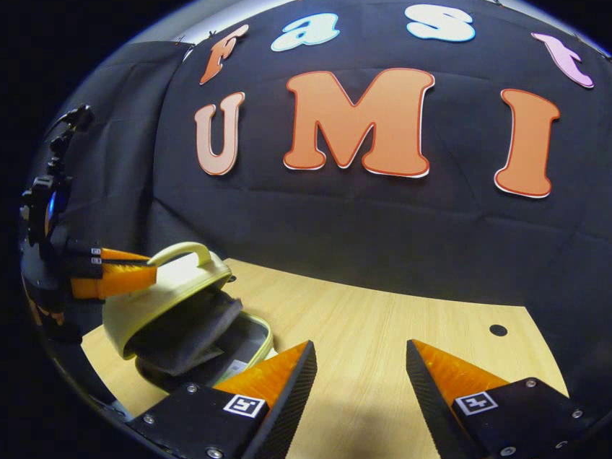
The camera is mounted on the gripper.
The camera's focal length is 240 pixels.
The range from the camera to the point at <467, 369> is 79 millimetres.
In camera coordinates, the point at <457, 219> has a depth of 421 millimetres.
The z-distance from the camera to the point at <356, 307> is 551 millimetres.
From where the picture was taken, the point at <301, 234> is about 641 millimetres away.
The actual distance between the point at <301, 234> and the point at <457, 219> is close to 404 millimetres.
The range from the camera to the point at <444, 256> is 473 millimetres.
By my estimate, the point at <247, 394> is 82 millimetres from the camera.
The camera depth at the point at <447, 164> is 389 millimetres.
